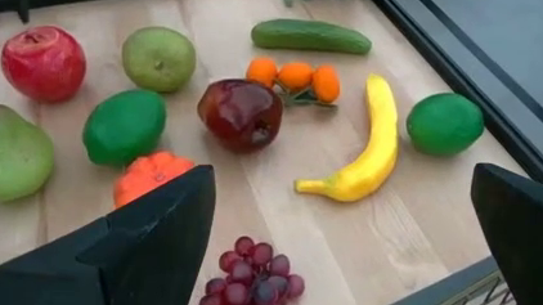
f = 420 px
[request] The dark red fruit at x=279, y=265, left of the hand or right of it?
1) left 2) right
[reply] 1)
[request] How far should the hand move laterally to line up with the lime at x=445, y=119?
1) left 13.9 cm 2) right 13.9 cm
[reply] 2)
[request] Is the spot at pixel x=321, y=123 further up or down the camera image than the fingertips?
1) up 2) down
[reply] 1)
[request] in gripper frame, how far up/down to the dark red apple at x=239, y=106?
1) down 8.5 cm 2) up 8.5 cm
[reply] 1)
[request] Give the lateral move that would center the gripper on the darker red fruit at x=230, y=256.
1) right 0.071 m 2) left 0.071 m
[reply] 2)
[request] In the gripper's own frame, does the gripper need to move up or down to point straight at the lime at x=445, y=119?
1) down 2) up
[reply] 1)
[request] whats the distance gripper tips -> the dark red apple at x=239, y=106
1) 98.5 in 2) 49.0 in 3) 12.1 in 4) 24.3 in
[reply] 3)
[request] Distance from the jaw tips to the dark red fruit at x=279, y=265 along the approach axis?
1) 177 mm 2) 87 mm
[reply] 1)
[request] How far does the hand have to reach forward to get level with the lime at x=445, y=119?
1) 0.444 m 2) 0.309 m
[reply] 2)
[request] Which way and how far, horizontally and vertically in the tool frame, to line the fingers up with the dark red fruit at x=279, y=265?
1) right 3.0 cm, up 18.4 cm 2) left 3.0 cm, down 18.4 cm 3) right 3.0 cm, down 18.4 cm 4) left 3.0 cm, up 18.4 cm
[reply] 2)
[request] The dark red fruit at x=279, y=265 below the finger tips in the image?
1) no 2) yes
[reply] 2)
